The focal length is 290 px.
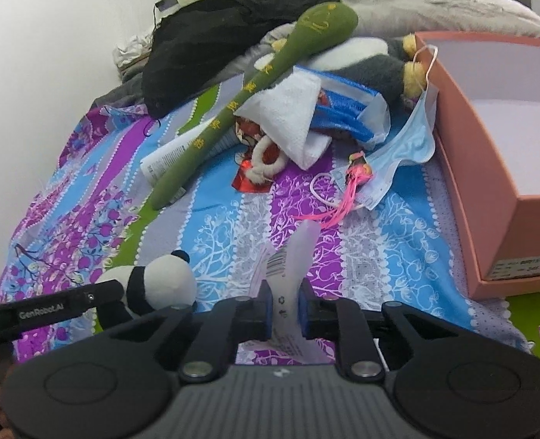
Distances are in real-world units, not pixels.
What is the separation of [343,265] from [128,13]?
2.22 m

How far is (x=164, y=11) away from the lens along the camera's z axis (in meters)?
1.60

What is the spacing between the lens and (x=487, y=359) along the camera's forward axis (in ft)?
0.16

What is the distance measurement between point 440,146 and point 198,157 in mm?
325

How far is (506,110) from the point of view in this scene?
0.31m

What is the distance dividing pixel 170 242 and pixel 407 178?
0.30 metres

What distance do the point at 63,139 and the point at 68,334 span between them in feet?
4.74

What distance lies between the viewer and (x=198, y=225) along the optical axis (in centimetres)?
36.4

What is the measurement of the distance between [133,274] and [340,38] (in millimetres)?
411

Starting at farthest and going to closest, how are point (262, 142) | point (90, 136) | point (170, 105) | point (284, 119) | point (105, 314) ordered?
point (90, 136), point (170, 105), point (262, 142), point (284, 119), point (105, 314)

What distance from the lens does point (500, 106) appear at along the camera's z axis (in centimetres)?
32.0

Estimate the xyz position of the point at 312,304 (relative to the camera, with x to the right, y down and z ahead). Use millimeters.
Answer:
(15, 31, 102)

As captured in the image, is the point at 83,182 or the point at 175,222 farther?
the point at 83,182

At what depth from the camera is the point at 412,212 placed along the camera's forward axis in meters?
0.24

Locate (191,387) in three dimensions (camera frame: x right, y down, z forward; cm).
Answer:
(-1.6, 3.4, 5.0)

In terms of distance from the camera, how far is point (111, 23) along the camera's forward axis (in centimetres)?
140.2

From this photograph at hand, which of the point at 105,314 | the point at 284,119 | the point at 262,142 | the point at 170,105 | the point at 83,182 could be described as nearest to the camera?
the point at 105,314

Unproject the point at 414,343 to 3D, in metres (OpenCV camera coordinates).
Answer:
(0.036, 0.032, 0.062)

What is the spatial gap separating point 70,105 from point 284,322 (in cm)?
178.9

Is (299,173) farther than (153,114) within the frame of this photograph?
No

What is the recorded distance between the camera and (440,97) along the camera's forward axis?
9.86 inches

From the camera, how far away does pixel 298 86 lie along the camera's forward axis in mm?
326

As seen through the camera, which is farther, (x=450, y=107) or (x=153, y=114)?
(x=153, y=114)
